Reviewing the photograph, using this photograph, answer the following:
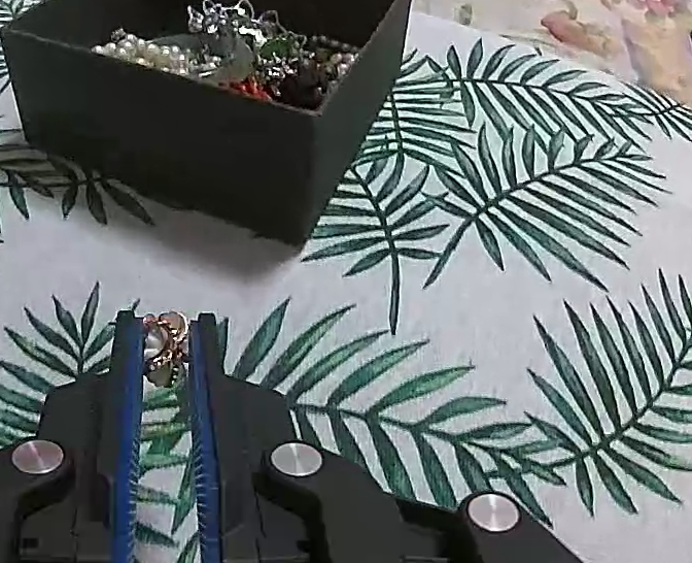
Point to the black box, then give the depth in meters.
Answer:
(198,154), 0.204 meters

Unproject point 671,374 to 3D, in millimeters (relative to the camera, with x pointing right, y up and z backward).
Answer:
(120, -37, -207)

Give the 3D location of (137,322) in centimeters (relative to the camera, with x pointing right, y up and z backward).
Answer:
(-4.0, -0.8, -11.7)

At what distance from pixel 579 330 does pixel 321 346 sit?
0.093 metres

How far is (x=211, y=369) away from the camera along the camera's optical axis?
106 millimetres

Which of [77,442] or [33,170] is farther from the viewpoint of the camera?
[33,170]

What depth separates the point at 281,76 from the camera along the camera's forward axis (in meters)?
0.241

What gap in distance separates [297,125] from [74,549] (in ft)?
0.460

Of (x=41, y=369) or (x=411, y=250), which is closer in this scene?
(x=41, y=369)

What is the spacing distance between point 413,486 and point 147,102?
0.477 feet

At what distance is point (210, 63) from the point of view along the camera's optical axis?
269 mm

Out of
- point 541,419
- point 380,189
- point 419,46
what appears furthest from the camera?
point 419,46

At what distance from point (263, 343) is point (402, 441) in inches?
2.08

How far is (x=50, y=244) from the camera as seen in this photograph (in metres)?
0.206

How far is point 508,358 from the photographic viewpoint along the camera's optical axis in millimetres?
205

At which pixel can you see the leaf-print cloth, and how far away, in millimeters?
(580,306), 222 millimeters

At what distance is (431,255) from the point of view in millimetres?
229

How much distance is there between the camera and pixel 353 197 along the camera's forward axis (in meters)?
0.243

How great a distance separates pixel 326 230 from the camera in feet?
0.757
